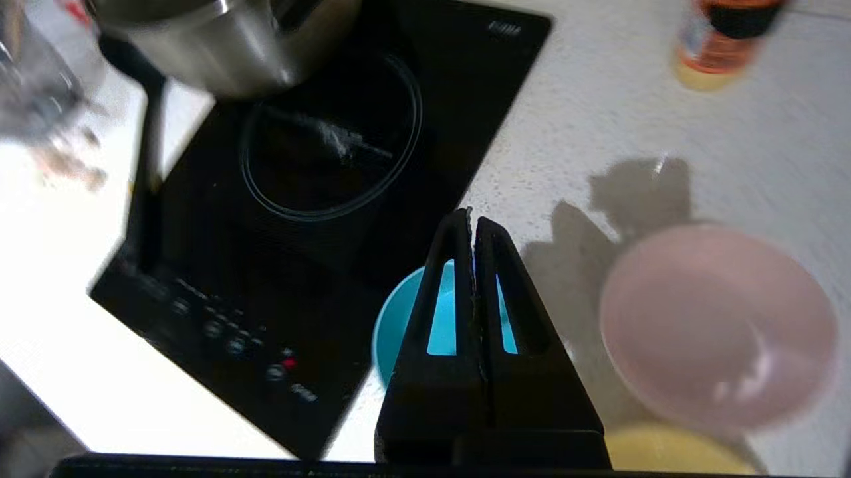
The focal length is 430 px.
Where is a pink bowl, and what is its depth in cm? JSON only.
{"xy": [719, 324], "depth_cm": 27.6}
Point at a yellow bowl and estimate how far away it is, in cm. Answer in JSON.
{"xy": [672, 455], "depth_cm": 27.1}
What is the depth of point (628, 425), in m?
0.282
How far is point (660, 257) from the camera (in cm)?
29.7
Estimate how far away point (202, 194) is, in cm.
42.2
